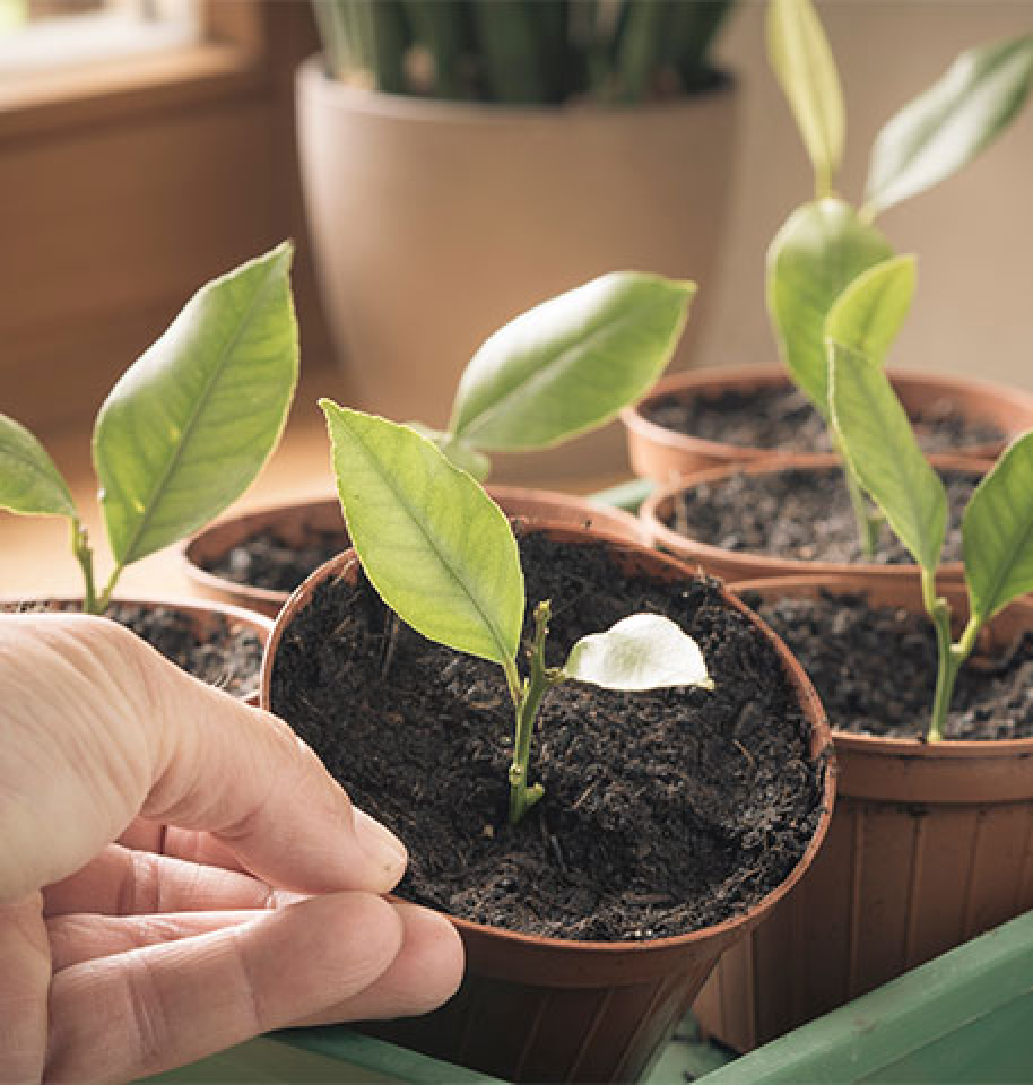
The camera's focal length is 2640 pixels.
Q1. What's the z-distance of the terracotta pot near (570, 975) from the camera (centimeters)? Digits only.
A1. 39.3

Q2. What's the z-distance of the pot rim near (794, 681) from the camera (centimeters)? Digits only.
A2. 43.5

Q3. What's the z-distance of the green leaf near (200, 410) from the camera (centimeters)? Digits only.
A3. 44.0

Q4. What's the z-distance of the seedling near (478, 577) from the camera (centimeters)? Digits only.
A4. 40.0

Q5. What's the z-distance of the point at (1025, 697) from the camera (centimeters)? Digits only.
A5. 49.5

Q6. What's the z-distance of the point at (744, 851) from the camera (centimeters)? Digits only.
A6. 41.0

